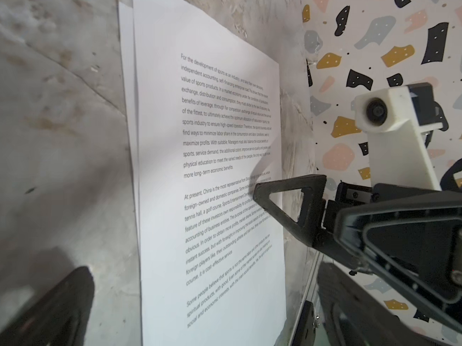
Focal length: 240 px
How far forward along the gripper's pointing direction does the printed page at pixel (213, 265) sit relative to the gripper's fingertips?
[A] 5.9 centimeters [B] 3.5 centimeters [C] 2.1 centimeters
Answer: [A] 5.9 centimeters
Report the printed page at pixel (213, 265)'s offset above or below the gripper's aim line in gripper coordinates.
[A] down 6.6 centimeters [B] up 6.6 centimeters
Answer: [A] down 6.6 centimeters
